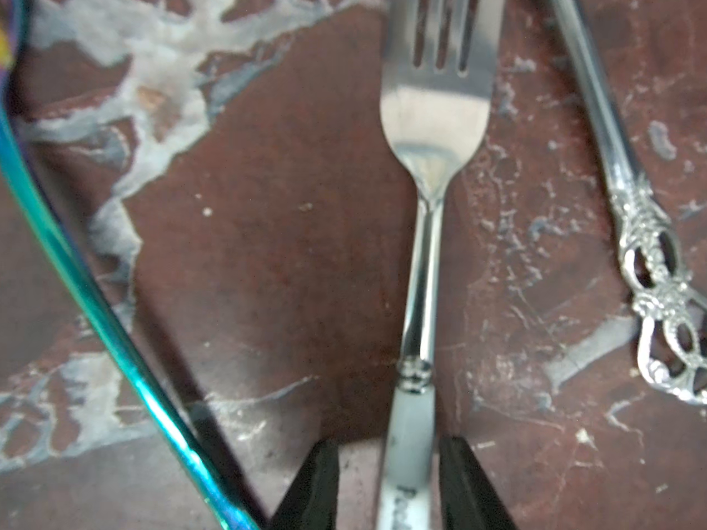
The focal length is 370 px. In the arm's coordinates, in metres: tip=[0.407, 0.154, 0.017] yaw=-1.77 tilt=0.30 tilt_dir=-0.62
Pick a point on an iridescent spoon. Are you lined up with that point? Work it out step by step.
Iridescent spoon: pixel (55, 237)
Going straight down, the gripper lands at: (391, 456)
Gap right in the picture ≈ -0.066 m
Gap up in the picture ≈ 0.054 m
Picture right, in the arm's axes = (cos(yaw), sin(yaw)) = (cos(-1.77), sin(-1.77)) = (-0.198, -0.980)
Picture up, in the arm's axes = (-sin(yaw), cos(yaw)) = (0.980, -0.198)
Move = gap right × picture right + gap up × picture up = -0.066 × (-0.198, -0.980) + 0.054 × (0.980, -0.198) = (0.066, 0.054) m
Goal = tip + move = (0.407, 0.154) + (0.066, 0.054) = (0.473, 0.208) m
Length of the move = √(0.066² + 0.054²) = 0.085 m
Lined up (within 0.02 m)? 0.085 ≥ 0.02, so no
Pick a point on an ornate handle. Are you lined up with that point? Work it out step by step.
Ornate handle: pixel (661, 284)
Going straight down, the gripper lands at: (391, 456)
Gap right in the picture ≈ 0.067 m
Gap up in the picture ≈ 0.041 m
Picture right, in the arm's axes = (cos(yaw), sin(yaw)) = (cos(-1.77), sin(-1.77)) = (-0.198, -0.980)
Picture up, in the arm's axes = (-sin(yaw), cos(yaw)) = (0.980, -0.198)
Move = gap right × picture right + gap up × picture up = 0.067 × (-0.198, -0.980) + 0.041 × (0.980, -0.198) = (0.027, -0.074) m
Goal = tip + move = (0.407, 0.154) + (0.027, -0.074) = (0.434, 0.080) m
Length of the move = √(0.027² + (-0.074)²) = 0.079 m
Lined up (within 0.02 m)? 0.079 ≥ 0.02, so no
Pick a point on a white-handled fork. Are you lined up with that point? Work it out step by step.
White-handled fork: pixel (433, 105)
Going straight down, the gripper lands at: (391, 456)
Gap right in the picture ≈ 0.008 m
Gap up in the picture ≈ 0.079 m
Picture right, in the arm's axes = (cos(yaw), sin(yaw)) = (cos(-1.77), sin(-1.77)) = (-0.198, -0.980)
Picture up, in the arm's axes = (-sin(yaw), cos(yaw)) = (0.980, -0.198)
Move = gap right × picture right + gap up × picture up = 0.008 × (-0.198, -0.980) + 0.079 × (0.980, -0.198) = (0.076, -0.023) m
Goal = tip + move = (0.407, 0.154) + (0.076, -0.023) = (0.483, 0.131) m
Length of the move = √(0.076² + (-0.023)²) = 0.079 m
Lined up (within 0.02 m)? 0.079 ≥ 0.02, so no
